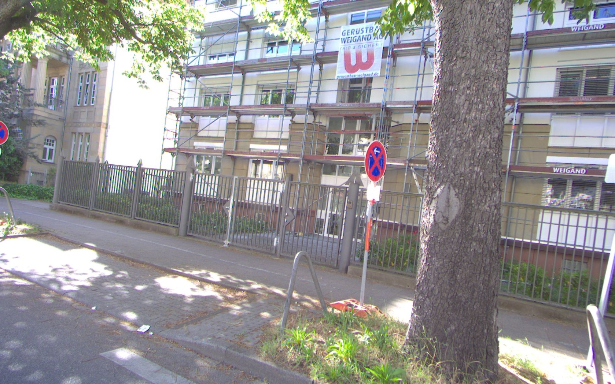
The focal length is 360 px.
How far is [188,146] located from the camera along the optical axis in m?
19.0

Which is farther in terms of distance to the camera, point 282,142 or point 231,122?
point 231,122

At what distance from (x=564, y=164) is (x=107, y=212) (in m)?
15.6

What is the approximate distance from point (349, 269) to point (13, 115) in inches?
979

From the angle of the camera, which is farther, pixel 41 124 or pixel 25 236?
pixel 41 124

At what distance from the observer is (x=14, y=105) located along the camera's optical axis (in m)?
22.1

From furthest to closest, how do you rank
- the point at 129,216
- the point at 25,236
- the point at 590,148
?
the point at 129,216 → the point at 590,148 → the point at 25,236

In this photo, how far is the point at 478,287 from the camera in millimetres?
3162

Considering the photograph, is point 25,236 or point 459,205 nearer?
point 459,205

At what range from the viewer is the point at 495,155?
3226 millimetres

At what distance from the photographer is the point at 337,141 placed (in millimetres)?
17171

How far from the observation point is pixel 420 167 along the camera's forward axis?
12.9 m

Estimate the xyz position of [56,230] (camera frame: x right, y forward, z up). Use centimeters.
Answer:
(-668, 949, -99)

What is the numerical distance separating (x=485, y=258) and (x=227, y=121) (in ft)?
55.8

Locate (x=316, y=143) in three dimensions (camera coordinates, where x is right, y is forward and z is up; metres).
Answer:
(0.38, 16.12, 2.06)

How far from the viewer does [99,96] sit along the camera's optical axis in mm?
23887

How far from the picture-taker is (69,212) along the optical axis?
45.6 ft

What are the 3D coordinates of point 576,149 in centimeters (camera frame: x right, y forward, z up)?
(834, 1143, 124)

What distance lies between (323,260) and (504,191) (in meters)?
6.75

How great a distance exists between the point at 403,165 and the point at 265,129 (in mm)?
7372

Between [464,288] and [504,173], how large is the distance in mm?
1011

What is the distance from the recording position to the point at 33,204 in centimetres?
1659

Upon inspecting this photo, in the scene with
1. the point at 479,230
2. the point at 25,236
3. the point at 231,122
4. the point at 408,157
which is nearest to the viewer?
the point at 479,230
